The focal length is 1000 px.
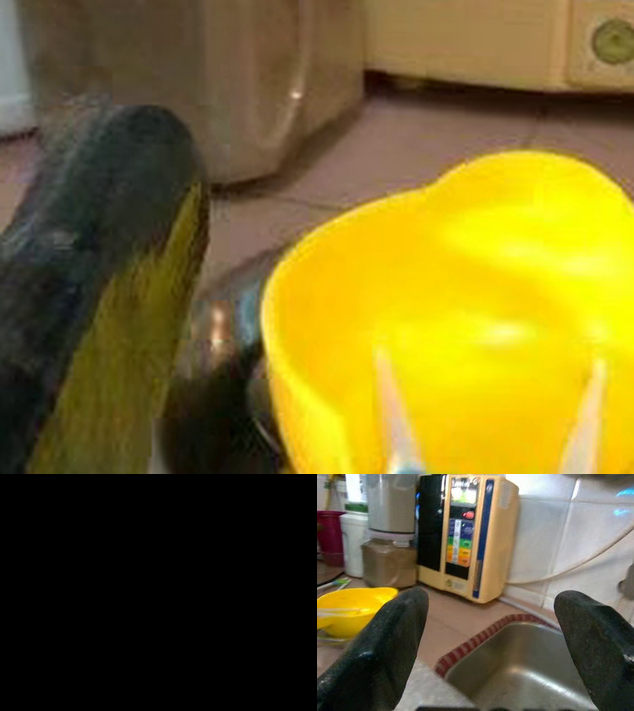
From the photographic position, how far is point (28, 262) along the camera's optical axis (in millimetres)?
75

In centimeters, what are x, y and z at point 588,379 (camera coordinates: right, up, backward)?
(6.4, -3.4, -23.3)

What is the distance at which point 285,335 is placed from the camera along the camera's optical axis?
215 millimetres

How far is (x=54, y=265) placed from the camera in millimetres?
75

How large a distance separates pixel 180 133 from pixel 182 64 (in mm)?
262

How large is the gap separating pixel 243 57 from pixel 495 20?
120 mm

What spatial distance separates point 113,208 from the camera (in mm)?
83

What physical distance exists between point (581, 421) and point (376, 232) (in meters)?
0.076

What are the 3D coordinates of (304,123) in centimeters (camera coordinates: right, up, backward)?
(-0.5, 4.5, -38.6)

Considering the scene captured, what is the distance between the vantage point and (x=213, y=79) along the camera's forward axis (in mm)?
353

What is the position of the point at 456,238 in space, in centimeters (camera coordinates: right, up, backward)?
(3.7, 0.0, -26.3)

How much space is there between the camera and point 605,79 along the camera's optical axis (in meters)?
0.403

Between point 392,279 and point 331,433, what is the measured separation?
0.078 metres

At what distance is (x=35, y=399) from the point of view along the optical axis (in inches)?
2.62

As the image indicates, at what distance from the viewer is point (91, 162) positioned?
0.089m

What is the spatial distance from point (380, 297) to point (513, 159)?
0.184 feet

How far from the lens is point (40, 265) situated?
0.075m

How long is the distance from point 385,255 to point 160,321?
16.7 centimetres
